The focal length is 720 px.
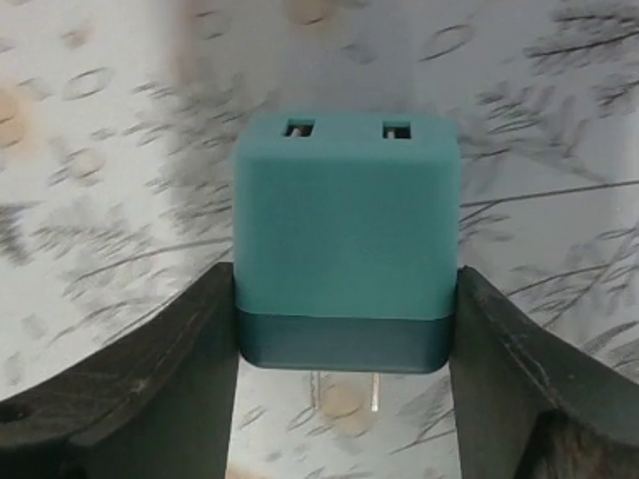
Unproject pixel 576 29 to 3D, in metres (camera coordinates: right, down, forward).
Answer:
(0.052, -0.043, 0.142)

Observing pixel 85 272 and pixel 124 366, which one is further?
pixel 85 272

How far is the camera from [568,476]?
0.066 meters

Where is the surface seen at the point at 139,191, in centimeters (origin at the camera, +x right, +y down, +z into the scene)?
(-4.2, -1.1, 17.0)

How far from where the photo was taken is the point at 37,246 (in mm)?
180

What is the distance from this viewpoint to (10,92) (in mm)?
165

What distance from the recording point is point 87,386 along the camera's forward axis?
0.282ft

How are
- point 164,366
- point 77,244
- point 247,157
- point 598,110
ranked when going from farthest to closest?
point 77,244
point 598,110
point 247,157
point 164,366

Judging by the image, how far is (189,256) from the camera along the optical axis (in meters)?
0.175

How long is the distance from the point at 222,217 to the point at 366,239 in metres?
0.054

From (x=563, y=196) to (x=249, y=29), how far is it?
77 millimetres

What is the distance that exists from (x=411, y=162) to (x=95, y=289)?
97 millimetres

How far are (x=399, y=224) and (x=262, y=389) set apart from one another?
3.16 inches

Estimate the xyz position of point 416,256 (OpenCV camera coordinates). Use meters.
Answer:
(0.017, 0.003, 0.127)

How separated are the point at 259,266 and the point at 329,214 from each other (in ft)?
0.052

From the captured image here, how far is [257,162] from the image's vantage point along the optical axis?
0.403 ft

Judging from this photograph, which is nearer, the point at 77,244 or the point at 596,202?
the point at 596,202

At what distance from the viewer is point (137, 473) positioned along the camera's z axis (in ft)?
0.251

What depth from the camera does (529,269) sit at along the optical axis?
164 millimetres

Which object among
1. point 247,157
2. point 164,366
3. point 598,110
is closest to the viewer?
point 164,366

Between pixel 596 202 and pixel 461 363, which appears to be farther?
pixel 596 202

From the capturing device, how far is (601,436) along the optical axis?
0.063m

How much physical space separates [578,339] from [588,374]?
86mm
